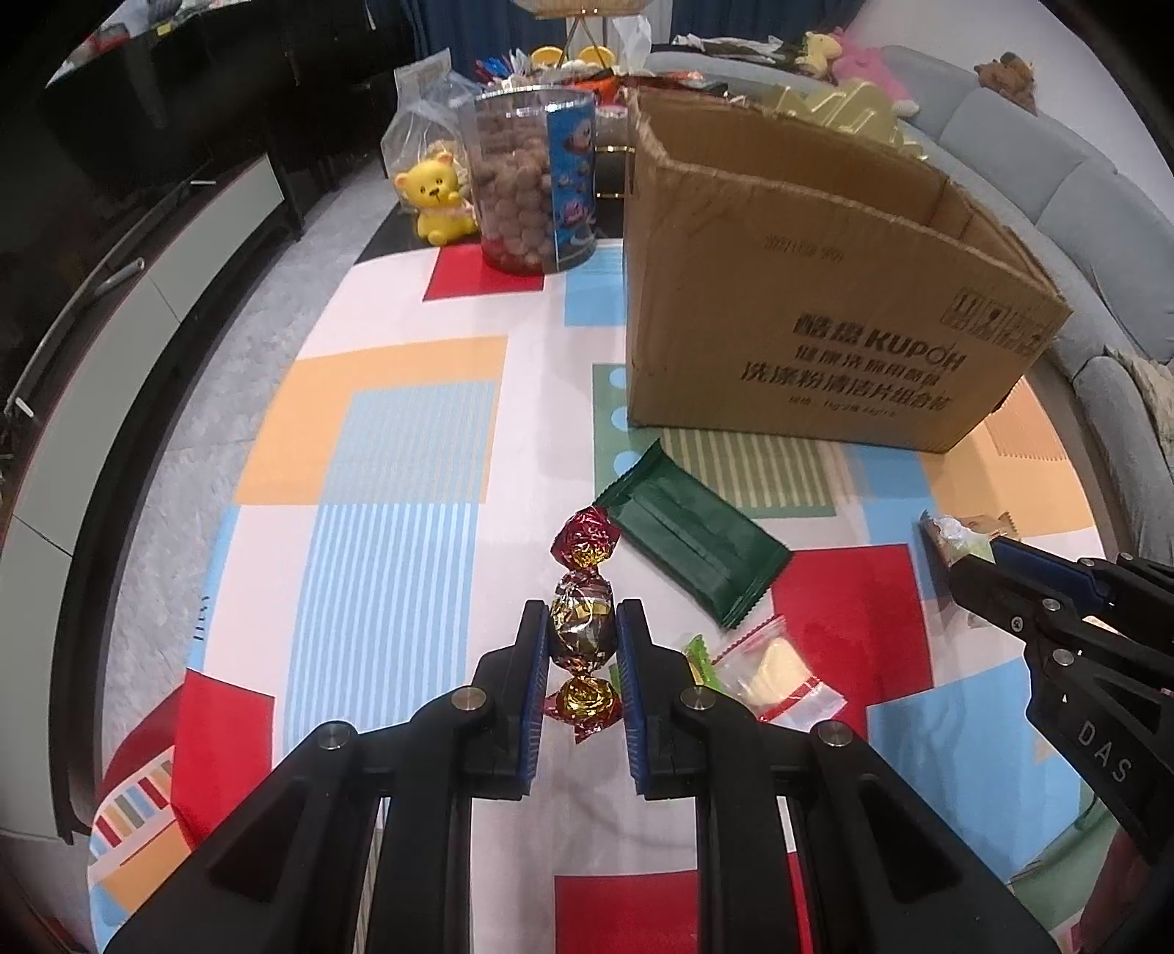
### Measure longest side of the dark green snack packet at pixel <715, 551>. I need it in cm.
9.0 cm.

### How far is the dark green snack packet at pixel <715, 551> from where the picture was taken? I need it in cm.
20.6 cm.

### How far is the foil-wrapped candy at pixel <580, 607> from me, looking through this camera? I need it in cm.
11.4 cm.

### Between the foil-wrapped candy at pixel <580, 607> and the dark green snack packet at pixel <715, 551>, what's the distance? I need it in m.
0.112 m.

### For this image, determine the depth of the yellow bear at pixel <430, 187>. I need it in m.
0.310 m.

